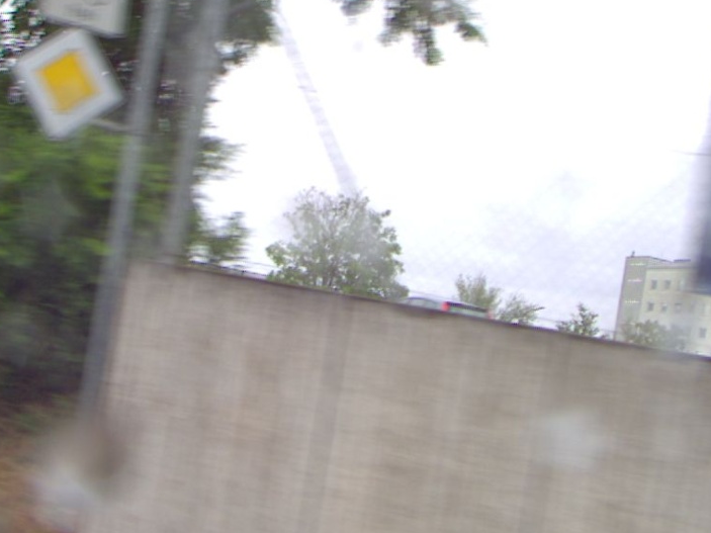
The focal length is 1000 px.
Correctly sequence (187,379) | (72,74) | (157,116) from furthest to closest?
(157,116), (72,74), (187,379)

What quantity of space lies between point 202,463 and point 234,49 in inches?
73.5

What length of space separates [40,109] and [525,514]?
2899 millimetres

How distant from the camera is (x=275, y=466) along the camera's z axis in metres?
4.48

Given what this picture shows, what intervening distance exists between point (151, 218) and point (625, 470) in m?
3.29

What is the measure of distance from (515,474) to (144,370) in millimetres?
1736

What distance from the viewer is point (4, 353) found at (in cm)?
600

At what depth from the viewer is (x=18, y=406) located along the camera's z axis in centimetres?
614

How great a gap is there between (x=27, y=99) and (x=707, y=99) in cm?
320

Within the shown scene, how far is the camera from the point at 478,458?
4.57 meters

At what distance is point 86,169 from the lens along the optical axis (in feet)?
16.9

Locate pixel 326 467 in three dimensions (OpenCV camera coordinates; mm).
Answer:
(-141, 884, 4514)

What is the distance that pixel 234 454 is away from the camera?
4.47 meters

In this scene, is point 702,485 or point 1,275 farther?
point 1,275

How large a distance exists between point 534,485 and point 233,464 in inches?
54.0

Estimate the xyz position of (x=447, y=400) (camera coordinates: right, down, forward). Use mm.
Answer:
(409, 586, 4573)

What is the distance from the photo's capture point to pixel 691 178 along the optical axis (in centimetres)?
483

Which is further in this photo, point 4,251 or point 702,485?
point 4,251

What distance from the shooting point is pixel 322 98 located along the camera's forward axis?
4.76 metres

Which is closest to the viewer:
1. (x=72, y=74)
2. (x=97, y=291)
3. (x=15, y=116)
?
(x=72, y=74)

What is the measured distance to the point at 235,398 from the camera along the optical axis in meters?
4.48

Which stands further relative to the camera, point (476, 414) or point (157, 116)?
point (157, 116)

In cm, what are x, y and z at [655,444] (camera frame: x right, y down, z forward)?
(136, 79, 467)
